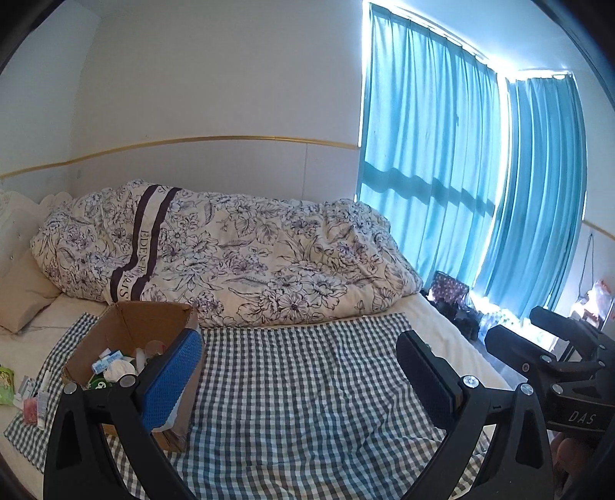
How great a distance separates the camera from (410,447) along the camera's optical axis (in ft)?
0.988

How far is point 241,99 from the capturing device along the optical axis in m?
1.099

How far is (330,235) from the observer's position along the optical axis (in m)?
0.854

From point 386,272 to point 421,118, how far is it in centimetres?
135.9

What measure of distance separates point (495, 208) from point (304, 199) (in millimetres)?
1880

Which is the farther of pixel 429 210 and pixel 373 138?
pixel 429 210

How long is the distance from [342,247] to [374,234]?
8.41 inches

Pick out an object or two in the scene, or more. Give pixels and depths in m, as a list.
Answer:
- cardboard box [126,338]: 0.466 m

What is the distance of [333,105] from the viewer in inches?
46.36

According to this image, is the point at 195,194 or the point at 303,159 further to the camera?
the point at 303,159

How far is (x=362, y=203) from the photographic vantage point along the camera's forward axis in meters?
1.036

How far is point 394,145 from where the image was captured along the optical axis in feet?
4.523

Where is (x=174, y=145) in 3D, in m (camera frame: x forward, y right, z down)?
(1.132, -0.725, -0.696)

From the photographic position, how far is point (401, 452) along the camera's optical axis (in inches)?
11.57

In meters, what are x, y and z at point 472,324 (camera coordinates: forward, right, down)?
(1.517, 1.434, 0.501)

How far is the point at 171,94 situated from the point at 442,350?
1.786 metres

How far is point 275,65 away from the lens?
1.032 m

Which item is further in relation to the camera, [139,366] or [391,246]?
[391,246]
